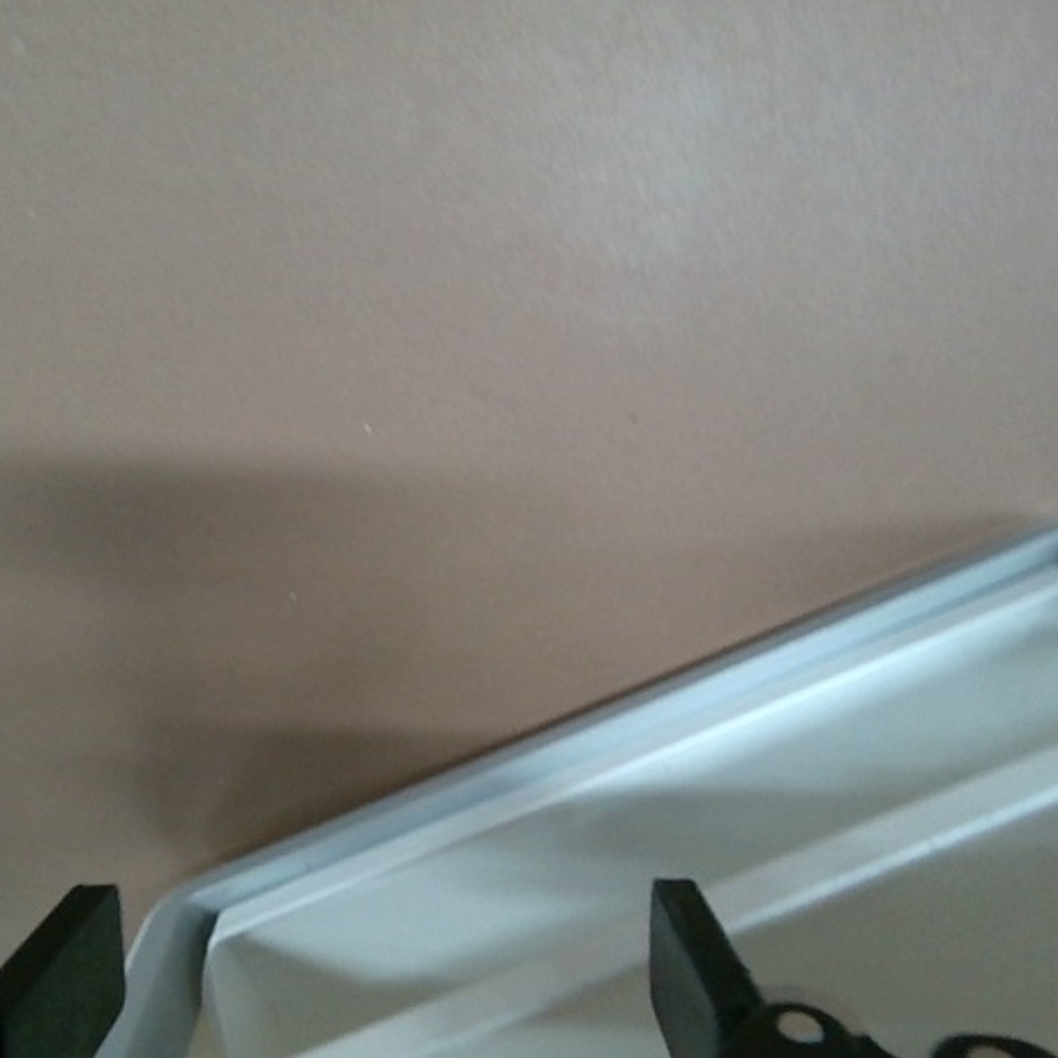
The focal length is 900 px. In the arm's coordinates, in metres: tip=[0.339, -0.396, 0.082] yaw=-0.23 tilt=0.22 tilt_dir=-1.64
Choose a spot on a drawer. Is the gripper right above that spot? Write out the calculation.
Drawer: pixel (669, 807)
Going straight down, the gripper lands at: (395, 689)
Offset right in the picture ≈ 0.070 m
Offset up in the picture ≈ -0.021 m
Picture right, in the arm's axes = (cos(yaw), sin(yaw)) = (cos(-0.23), sin(-0.23)) = (0.974, -0.228)
Picture up, in the arm's axes = (-sin(yaw), cos(yaw)) = (0.228, 0.974)
Move = offset right × picture right + offset up × picture up = 0.070 × (0.974, -0.228) + (-0.021) × (0.228, 0.974) = (0.063, -0.036) m
New position = tip + move = (0.339, -0.396) + (0.063, -0.036) = (0.402, -0.432) m
Length of the move = √(0.063² + (-0.036)²) = 0.073 m
Lined up (within 0.02 m)? 0.073 ≥ 0.02, so no
